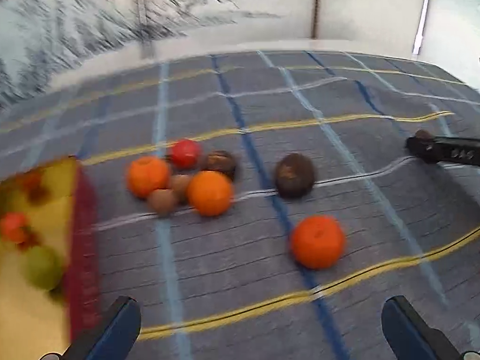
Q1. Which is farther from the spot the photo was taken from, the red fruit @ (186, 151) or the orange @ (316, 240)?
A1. the red fruit

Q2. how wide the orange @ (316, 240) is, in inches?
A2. 1.6 inches

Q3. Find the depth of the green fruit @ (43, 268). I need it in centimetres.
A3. 17.6 centimetres

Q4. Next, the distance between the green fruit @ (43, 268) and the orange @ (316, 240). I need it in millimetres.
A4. 213 millimetres

